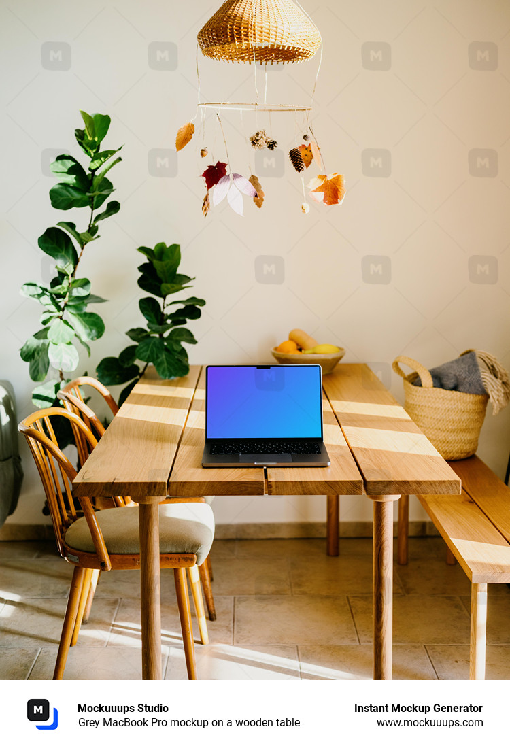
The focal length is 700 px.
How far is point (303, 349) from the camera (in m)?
2.742
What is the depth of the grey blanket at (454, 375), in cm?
265.0
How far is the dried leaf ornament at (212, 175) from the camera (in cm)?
167.0
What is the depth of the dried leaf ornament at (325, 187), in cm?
166.9
